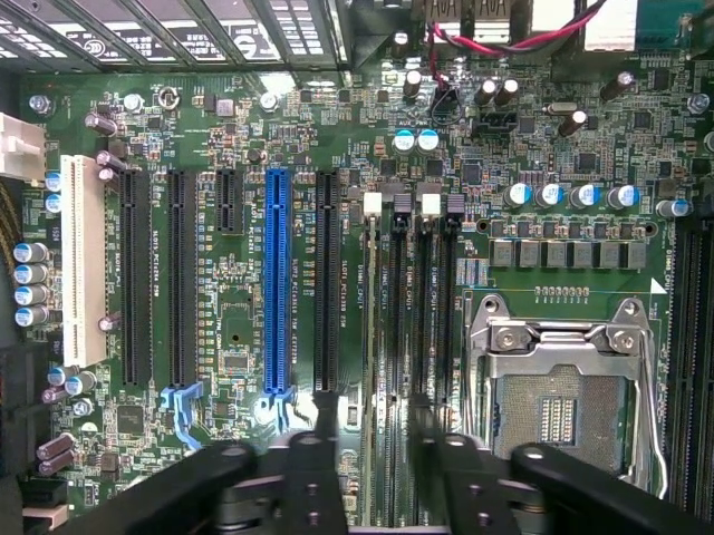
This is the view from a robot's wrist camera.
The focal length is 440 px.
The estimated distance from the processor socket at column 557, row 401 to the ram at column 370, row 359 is 78 mm.
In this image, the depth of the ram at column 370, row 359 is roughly 183 mm.
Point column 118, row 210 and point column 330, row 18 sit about 119 mm from each other.
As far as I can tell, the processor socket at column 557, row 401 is 179 mm from the camera.
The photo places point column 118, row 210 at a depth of 188 mm.
